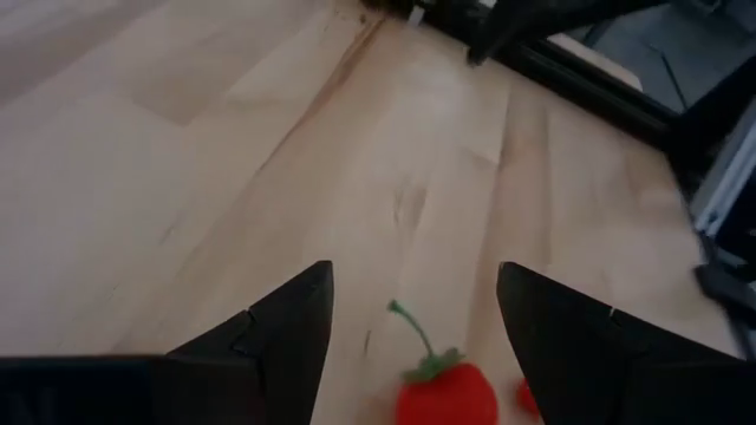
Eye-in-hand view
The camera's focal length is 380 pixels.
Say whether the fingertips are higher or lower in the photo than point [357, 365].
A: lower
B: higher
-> B: higher
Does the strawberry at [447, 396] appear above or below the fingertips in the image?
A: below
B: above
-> A: below
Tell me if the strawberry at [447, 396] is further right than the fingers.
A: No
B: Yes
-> B: Yes
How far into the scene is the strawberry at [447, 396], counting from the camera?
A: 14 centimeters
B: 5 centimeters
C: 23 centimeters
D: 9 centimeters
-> A: 14 centimeters
